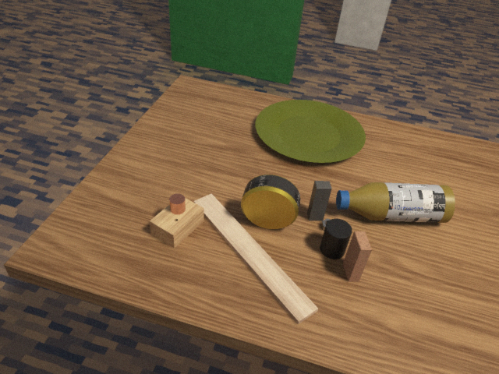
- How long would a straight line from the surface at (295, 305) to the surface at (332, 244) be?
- 10 cm
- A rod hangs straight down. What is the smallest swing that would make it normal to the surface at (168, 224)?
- 0°
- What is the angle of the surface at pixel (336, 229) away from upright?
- 90°
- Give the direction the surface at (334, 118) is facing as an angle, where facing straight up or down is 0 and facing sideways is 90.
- 17°
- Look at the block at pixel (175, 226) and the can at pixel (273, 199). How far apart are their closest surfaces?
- 6 cm
